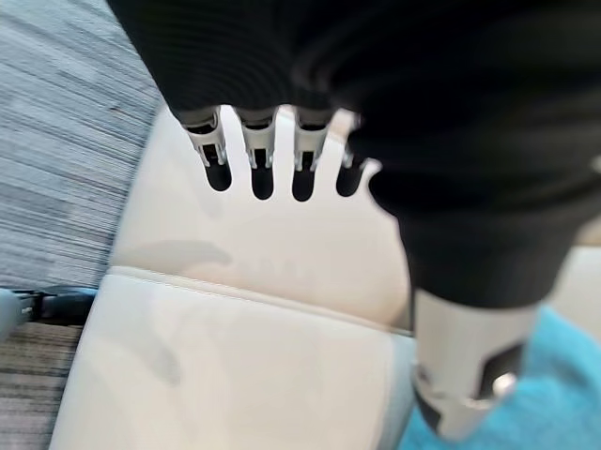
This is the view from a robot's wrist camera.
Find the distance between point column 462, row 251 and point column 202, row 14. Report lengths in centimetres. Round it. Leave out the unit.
7
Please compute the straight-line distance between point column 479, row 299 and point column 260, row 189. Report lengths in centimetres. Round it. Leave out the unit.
14
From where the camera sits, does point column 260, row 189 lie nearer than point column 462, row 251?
no
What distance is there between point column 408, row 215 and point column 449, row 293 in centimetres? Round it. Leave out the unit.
2
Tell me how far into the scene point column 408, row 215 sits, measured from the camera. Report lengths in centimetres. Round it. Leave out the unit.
7
